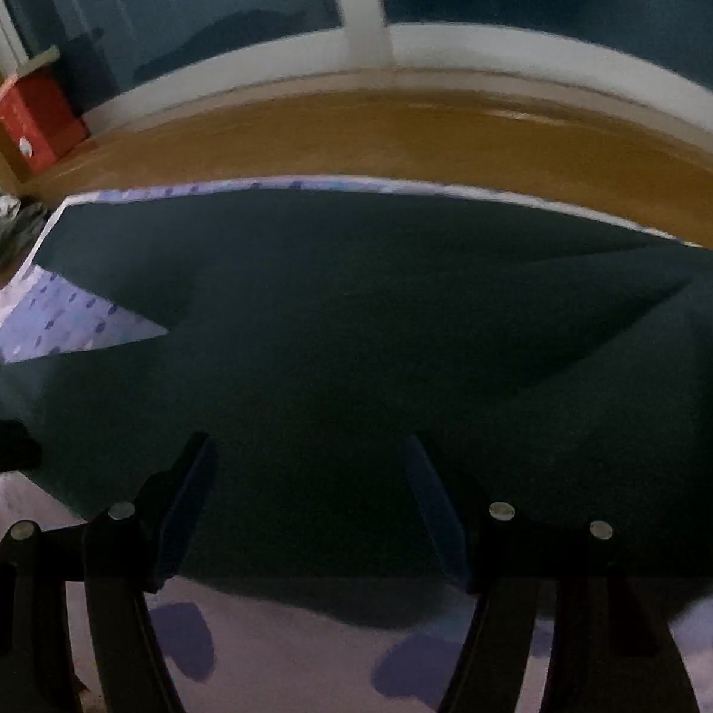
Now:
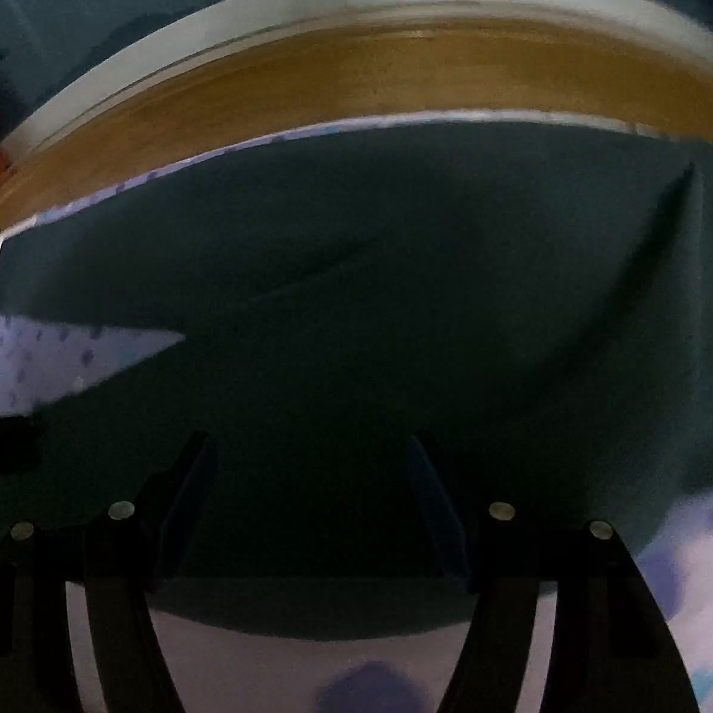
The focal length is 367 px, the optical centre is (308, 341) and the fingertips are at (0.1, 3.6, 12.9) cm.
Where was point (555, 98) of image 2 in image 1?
[566, 188]
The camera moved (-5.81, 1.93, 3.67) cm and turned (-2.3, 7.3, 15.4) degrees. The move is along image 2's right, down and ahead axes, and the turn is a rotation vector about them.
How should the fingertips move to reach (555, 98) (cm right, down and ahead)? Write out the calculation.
Match in image 1: (566, 188)
Lens distortion: too large to triangulate
Depth ≈ 16.6 cm
Right of the camera ≈ 17.1 cm
Down from the camera ≈ -16.8 cm
From the fingertips = (right, down, depth) − fingertips = (17.1, -16.8, 16.6) − (0.1, 3.6, 12.9) = (17.0, -20.4, 3.7) cm
Is that point where the fingertips would close? no
